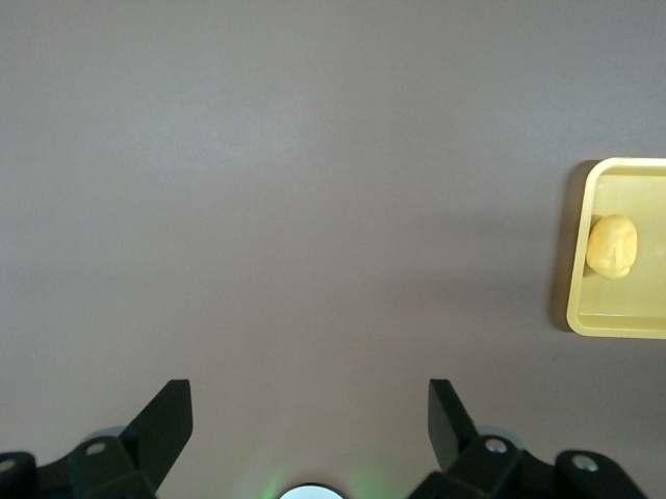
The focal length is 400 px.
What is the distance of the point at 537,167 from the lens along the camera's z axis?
0.58m

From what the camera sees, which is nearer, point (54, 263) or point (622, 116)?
point (622, 116)

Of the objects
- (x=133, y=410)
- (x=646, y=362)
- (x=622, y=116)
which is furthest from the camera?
(x=133, y=410)

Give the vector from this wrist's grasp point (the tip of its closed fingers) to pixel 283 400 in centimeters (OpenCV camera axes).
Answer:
(-7.8, 18.5, 51.2)

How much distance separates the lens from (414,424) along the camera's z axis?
0.67 meters

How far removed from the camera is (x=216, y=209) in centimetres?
62.1

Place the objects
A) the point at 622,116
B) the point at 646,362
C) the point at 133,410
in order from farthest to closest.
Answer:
the point at 133,410 > the point at 646,362 > the point at 622,116

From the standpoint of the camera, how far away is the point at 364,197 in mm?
603

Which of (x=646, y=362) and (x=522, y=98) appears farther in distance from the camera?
(x=646, y=362)

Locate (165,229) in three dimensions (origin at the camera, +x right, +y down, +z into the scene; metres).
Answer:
(-0.268, -0.039, 0.632)

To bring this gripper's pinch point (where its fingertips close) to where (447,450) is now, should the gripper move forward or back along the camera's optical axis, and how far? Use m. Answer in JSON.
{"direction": "back", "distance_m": 0.040}

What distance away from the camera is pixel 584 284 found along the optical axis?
0.61m

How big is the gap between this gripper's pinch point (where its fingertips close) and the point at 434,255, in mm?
480

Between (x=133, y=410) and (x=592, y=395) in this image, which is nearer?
(x=592, y=395)

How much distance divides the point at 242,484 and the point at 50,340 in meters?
0.42

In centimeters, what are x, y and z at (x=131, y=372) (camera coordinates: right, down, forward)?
(-35.2, 20.4, 68.9)

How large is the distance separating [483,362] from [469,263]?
164 mm

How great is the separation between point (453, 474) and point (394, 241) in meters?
0.53

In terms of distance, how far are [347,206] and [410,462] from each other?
44.7 centimetres

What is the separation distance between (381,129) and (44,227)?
1.831 feet

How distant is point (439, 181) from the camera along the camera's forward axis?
0.59 metres

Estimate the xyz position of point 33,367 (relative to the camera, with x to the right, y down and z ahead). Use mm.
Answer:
(-529, 199, 699)

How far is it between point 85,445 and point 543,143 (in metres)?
0.63

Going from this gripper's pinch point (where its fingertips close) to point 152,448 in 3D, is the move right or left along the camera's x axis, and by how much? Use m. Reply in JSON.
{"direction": "left", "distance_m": 0.044}

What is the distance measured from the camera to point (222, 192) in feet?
2.02

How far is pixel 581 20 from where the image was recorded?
1.760 ft

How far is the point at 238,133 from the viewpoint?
596 mm
